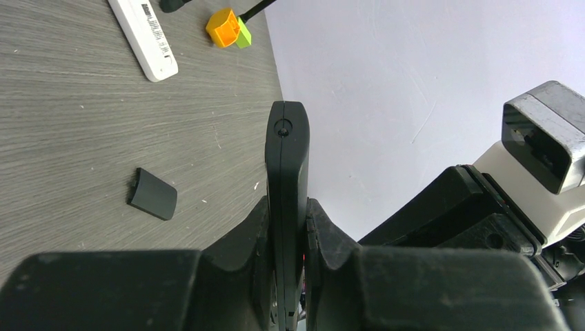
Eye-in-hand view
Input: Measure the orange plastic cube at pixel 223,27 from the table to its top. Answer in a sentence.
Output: Its top is 4.3 cm up.
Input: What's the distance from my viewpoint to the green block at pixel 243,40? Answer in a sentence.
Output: It's about 55.2 cm away.
